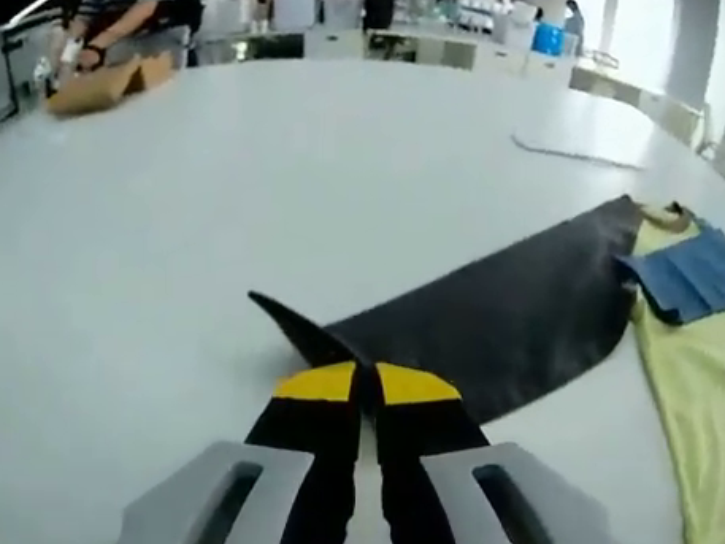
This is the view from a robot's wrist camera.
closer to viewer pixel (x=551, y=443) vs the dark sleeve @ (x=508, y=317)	Pixel (x=551, y=443)
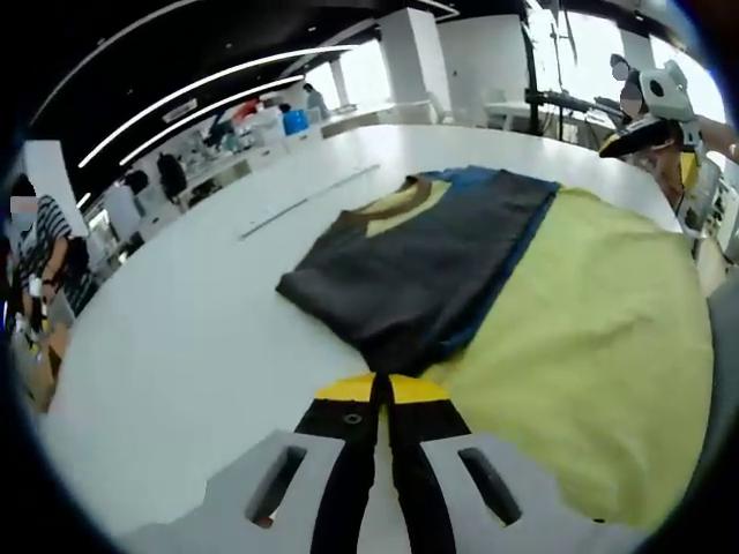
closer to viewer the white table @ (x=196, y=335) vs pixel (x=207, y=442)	Pixel (x=207, y=442)
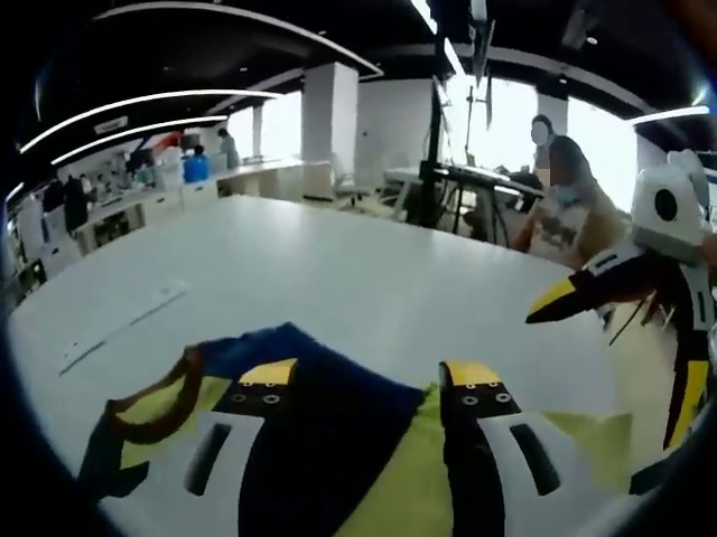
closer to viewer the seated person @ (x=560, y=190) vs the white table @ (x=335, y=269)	The white table
